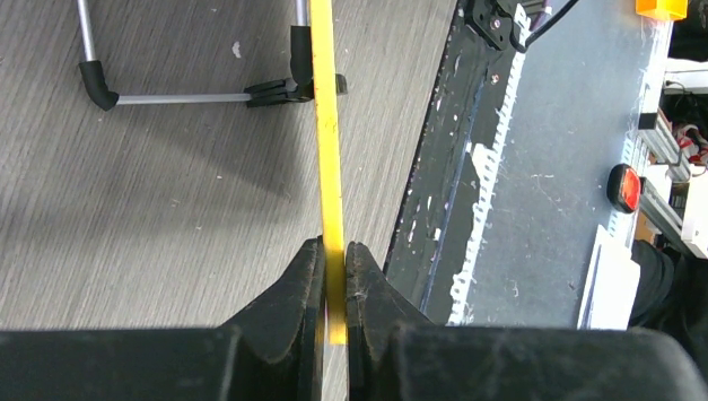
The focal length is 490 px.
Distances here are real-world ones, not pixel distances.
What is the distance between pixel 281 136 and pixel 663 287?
3.186 feet

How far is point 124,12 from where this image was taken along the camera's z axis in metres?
0.264

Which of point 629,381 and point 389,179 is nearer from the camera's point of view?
point 629,381

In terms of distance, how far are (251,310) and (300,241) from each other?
0.887 feet

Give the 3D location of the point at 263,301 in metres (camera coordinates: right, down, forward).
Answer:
(-0.018, 0.020, 0.095)

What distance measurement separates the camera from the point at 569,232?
67.0 centimetres

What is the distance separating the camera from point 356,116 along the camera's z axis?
1.277 feet

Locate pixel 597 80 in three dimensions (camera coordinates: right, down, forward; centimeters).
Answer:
(34.8, -17.1, 70.1)

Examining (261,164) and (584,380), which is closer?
(584,380)

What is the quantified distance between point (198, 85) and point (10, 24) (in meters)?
0.099

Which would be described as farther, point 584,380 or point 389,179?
point 389,179

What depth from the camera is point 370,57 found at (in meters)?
0.395

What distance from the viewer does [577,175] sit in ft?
2.211

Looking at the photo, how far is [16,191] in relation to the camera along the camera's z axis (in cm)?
23.5

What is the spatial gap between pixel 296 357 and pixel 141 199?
26.6 cm

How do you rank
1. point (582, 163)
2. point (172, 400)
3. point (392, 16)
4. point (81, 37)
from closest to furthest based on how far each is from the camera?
1. point (172, 400)
2. point (81, 37)
3. point (392, 16)
4. point (582, 163)

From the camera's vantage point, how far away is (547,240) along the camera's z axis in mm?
623

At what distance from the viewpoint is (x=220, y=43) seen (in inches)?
11.97

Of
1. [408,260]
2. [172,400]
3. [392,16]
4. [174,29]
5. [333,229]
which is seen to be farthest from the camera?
[408,260]

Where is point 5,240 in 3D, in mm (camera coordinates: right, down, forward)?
(-172, 20, 234)

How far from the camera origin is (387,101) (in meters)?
0.412

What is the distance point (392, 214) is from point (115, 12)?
0.851 ft

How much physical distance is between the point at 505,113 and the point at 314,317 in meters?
0.492
